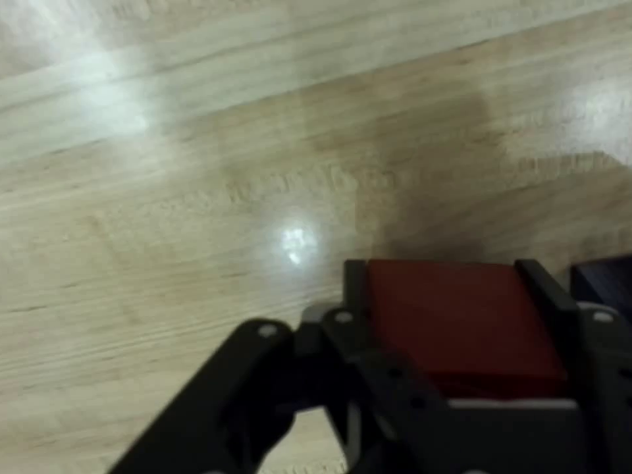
Prompt: Camera distance of the red block at x=463, y=322?
Response: 13.3 cm

Prompt: Find the depth of the spot at pixel x=566, y=55.
Response: 14.2 cm

Prompt: Now determine: the spot at pixel x=562, y=38 or the spot at pixel x=76, y=262, which is farther from the camera?
Response: The spot at pixel x=76, y=262

Prompt: Let me know the depth of the spot at pixel x=521, y=288.
Response: 14.6 cm

